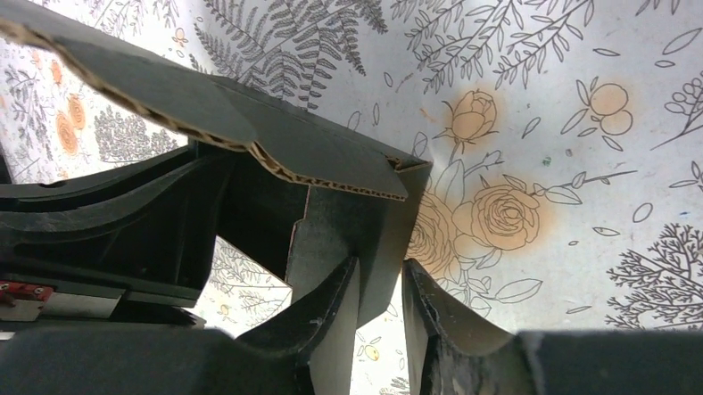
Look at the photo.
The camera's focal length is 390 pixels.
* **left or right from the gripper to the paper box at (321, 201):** left
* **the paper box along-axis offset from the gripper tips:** 0.014 m
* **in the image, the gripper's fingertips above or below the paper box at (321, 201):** below
